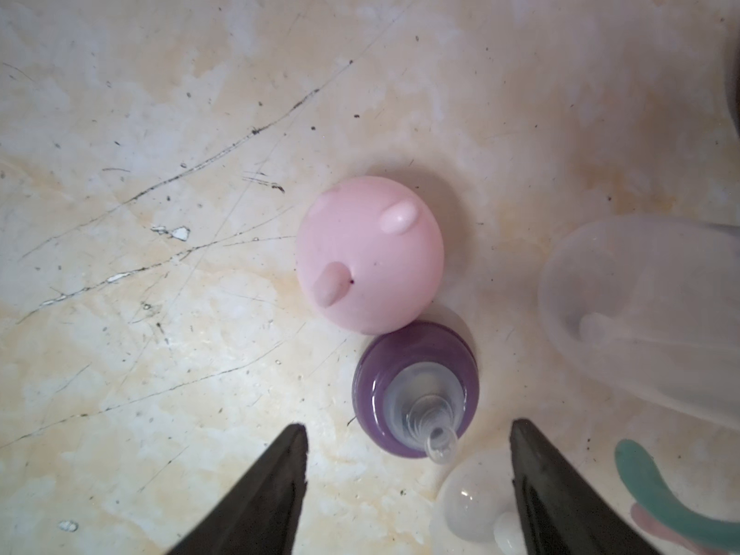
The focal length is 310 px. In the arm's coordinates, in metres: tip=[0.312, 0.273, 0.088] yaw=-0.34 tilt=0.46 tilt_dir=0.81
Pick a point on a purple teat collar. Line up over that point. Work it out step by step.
Purple teat collar: at (376, 384)
Going straight down, the gripper lands at: (384, 380)
Offset right in the picture ~ -0.004 m
Offset up in the picture ~ -0.001 m
Picture right, in the arm's axes = (cos(yaw), sin(yaw)) = (cos(-0.34), sin(-0.34)) = (0.943, -0.333)
Picture up, in the arm's axes = (-sin(yaw), cos(yaw)) = (0.333, 0.943)
Move = offset right * picture right + offset up * picture up = -0.004 * (0.943, -0.333) + (-0.001) * (0.333, 0.943) = (-0.004, 0.000) m
Goal = tip + move = (0.312, 0.273) + (-0.004, 0.000) = (0.308, 0.273) m
Length of the move = sqrt((-0.004)**2 + 0.000**2) = 0.004 m
Lined up before moving (within 0.02 m)? 0.004 < 0.02, so yes
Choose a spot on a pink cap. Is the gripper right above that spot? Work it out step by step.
Pink cap: at (366, 255)
Going straight down, the gripper lands at: (384, 380)
Offset right in the picture ~ -0.011 m
Offset up in the picture ~ 0.056 m
Picture right, in the arm's axes = (cos(yaw), sin(yaw)) = (cos(-0.34), sin(-0.34)) = (0.943, -0.333)
Picture up, in the arm's axes = (-sin(yaw), cos(yaw)) = (0.333, 0.943)
Move = offset right * picture right + offset up * picture up = -0.011 * (0.943, -0.333) + 0.056 * (0.333, 0.943) = (0.008, 0.056) m
Goal = tip + move = (0.312, 0.273) + (0.008, 0.056) = (0.320, 0.329) m
Length of the move = sqrt(0.008**2 + 0.056**2) = 0.057 m
Lined up (within 0.02 m)? 0.057 >= 0.02, so no
